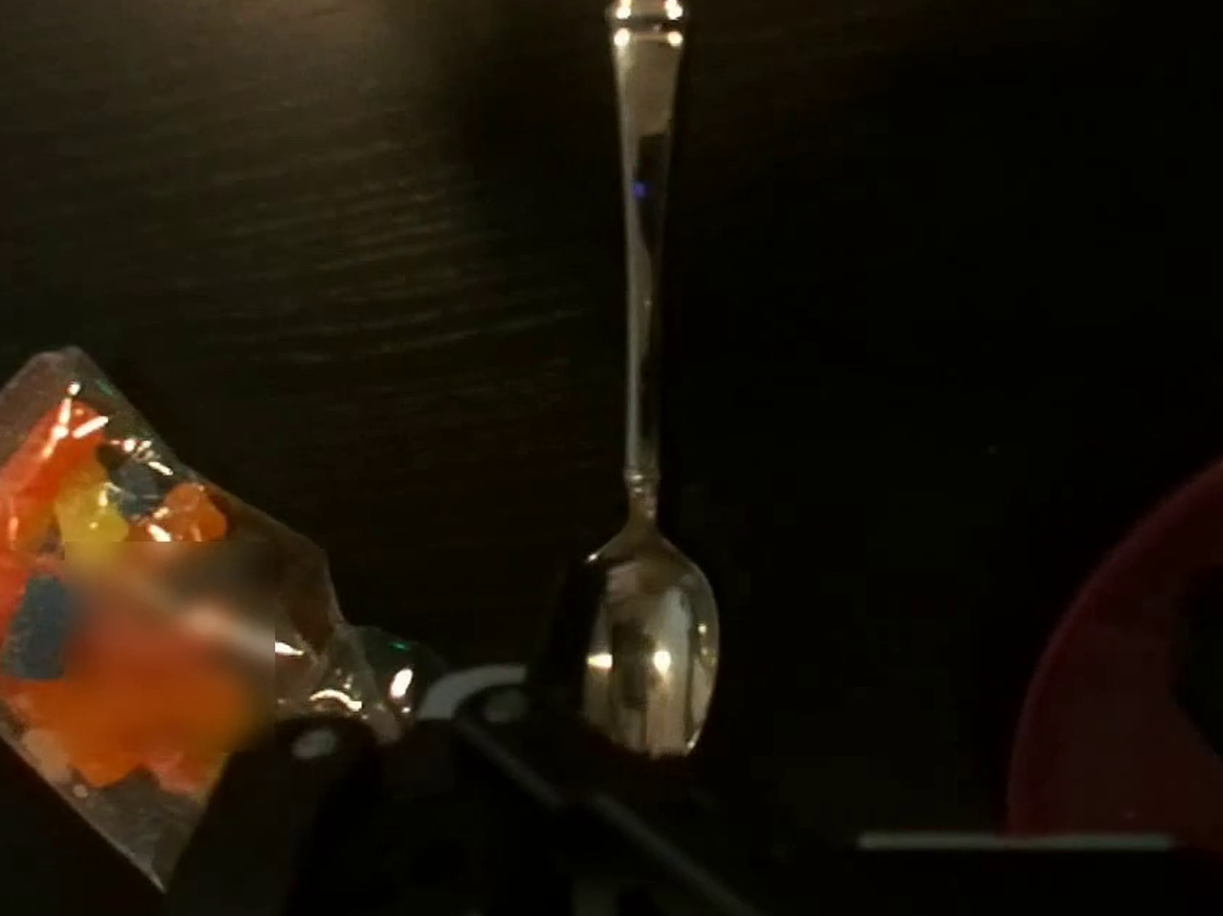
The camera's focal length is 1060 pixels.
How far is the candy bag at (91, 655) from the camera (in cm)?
24.3
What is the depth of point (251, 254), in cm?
21.4
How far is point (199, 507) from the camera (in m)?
0.226
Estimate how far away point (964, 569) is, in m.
0.232
